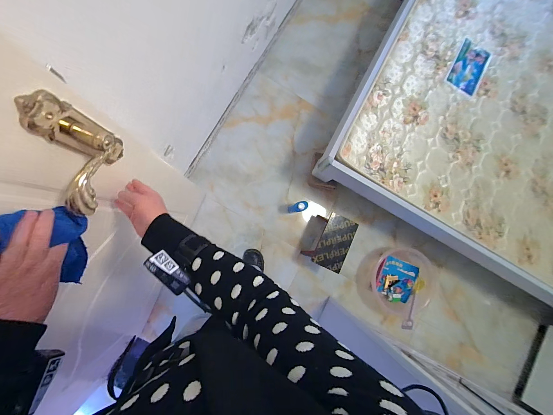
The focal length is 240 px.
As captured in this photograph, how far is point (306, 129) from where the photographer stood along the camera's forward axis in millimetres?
1381

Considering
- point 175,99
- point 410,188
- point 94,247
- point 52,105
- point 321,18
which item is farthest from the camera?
point 321,18

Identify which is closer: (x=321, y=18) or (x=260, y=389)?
(x=260, y=389)

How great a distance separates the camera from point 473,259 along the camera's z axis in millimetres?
1312

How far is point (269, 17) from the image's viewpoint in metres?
1.090

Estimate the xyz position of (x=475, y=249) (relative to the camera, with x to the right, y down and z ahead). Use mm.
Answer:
(979, 206, 1174)

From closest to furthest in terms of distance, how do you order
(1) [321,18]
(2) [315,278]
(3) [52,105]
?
1. (3) [52,105]
2. (2) [315,278]
3. (1) [321,18]

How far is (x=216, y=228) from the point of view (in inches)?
50.75

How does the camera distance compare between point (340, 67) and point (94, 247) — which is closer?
point (94, 247)

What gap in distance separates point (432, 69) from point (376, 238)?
87.2cm

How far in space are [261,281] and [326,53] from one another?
152.6 centimetres

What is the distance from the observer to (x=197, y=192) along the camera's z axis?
1.134m

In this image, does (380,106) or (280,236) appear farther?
(280,236)

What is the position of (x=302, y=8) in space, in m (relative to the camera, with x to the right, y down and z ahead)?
(0.152, -1.175, 1.406)

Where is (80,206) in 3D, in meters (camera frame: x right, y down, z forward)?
(-0.260, -0.001, 0.316)

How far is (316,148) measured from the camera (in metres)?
1.370

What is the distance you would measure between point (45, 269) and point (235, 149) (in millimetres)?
1050

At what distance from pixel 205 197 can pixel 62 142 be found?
3.227ft

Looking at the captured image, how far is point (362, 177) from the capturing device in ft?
3.349

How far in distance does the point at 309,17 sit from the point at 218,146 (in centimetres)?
96.1

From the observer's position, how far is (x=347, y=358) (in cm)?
23.7

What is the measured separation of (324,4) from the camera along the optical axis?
1441 millimetres

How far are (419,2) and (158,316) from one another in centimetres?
196.8
